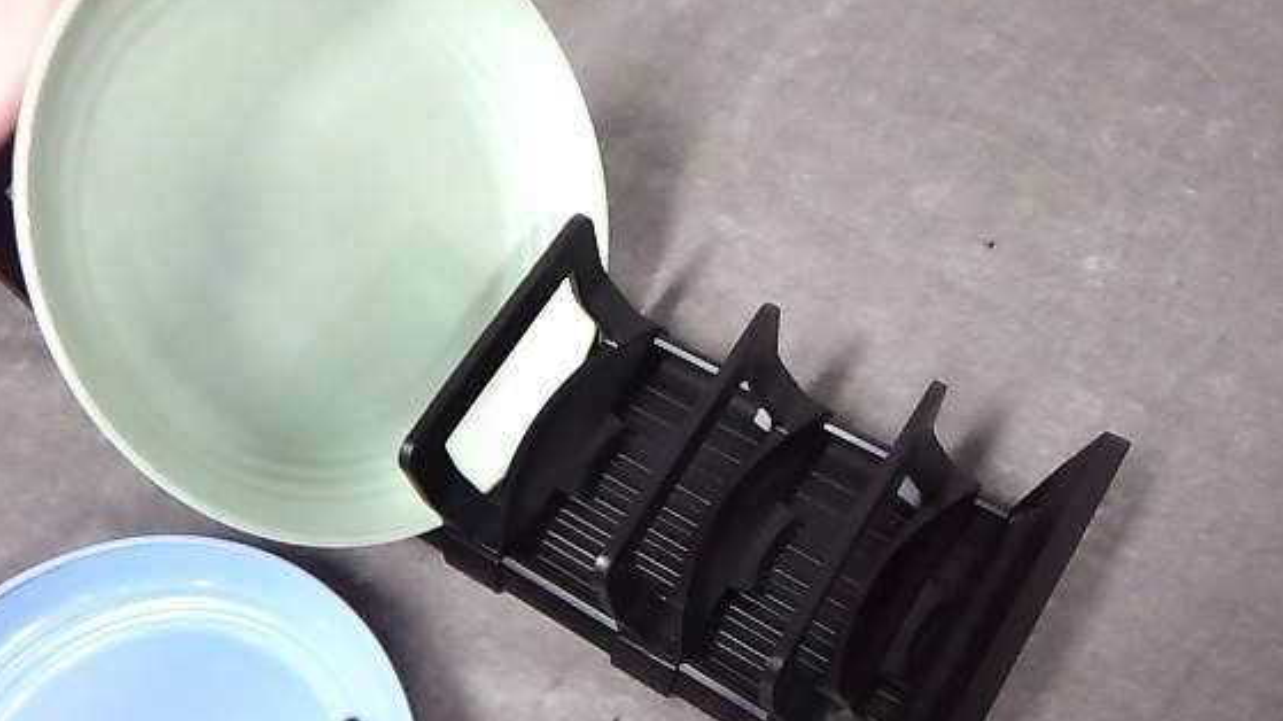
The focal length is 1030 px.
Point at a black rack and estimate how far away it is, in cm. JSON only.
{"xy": [781, 568], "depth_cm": 35.9}
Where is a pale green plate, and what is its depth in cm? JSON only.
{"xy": [301, 161], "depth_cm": 33.2}
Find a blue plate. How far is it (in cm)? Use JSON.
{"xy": [122, 687], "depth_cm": 36.8}
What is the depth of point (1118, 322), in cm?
39.3
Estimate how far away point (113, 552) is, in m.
0.363
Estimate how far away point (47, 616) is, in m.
0.368
